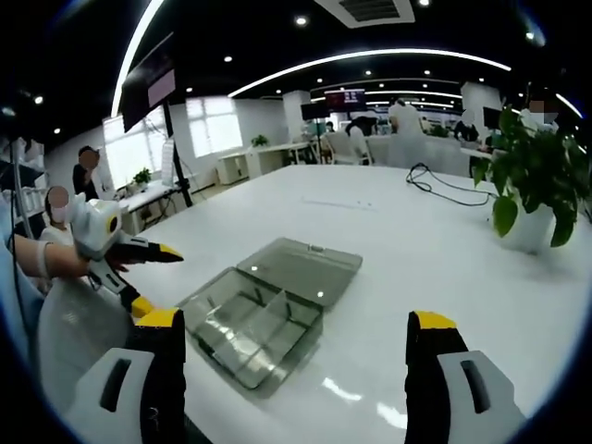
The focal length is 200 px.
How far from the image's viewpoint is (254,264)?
1.016 ft

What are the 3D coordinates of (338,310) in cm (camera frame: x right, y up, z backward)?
(5.5, -11.1, -23.8)

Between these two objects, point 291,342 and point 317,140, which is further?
point 317,140

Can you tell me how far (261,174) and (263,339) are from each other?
3825 mm

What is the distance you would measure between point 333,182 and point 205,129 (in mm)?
4916

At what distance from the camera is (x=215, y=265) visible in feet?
1.20

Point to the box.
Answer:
(250,326)

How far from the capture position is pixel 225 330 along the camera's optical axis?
0.730 ft

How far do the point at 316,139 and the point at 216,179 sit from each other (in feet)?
9.17

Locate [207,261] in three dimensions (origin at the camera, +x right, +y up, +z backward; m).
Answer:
(-0.191, -0.075, -0.385)

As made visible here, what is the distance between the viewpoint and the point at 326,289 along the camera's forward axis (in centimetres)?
23.9

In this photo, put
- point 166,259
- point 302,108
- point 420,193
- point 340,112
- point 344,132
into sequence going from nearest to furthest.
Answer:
point 166,259, point 420,193, point 344,132, point 340,112, point 302,108

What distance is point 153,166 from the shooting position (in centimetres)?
348.1

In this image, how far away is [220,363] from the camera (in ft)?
0.46

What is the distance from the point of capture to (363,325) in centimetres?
20.9

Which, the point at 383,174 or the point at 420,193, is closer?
the point at 420,193

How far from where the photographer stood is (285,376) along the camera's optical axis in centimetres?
16.0

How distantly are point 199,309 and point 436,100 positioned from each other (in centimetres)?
669.2
